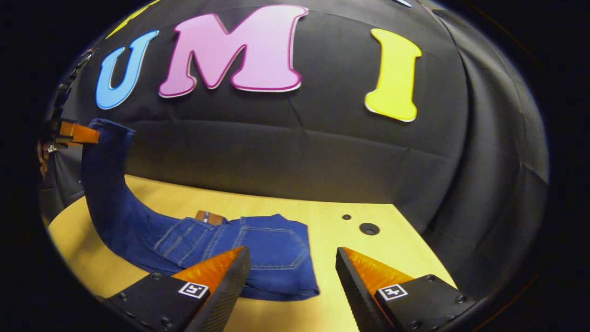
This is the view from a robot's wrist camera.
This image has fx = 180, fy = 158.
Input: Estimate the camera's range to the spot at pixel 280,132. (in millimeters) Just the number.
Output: 401
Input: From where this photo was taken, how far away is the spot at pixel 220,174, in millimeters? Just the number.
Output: 459
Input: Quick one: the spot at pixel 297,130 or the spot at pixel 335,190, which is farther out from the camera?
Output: spot at pixel 335,190
